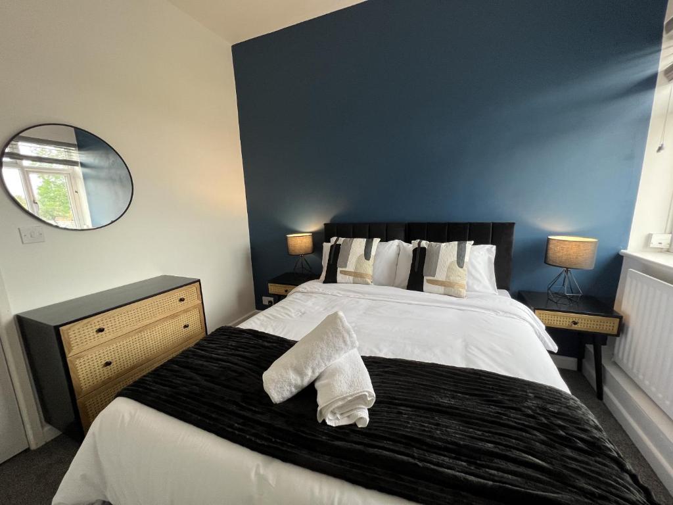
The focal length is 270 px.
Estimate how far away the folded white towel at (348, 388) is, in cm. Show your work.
Edge pixels: (356, 349), (357, 426)
True span: about 25.6 cm
Apparent span = sqrt((357 - 356)^2 + (426 - 349)^2) = 77 px
Distance = focal length * true span / apparent span = 270 * 25.6 / 77 = 89.8 cm
